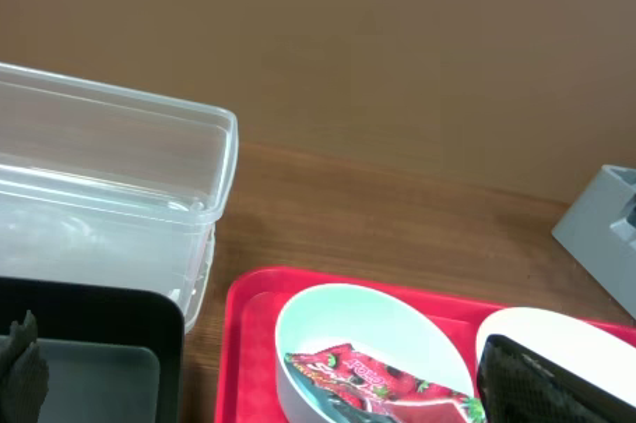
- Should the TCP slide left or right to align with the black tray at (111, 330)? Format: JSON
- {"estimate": "left"}
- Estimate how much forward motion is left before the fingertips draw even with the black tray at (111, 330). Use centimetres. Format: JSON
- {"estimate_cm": 15}
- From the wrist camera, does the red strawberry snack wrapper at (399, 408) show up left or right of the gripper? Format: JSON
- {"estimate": "right"}
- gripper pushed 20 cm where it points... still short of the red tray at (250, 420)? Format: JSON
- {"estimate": false}
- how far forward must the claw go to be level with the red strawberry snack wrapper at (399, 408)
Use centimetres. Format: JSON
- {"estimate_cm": 11}
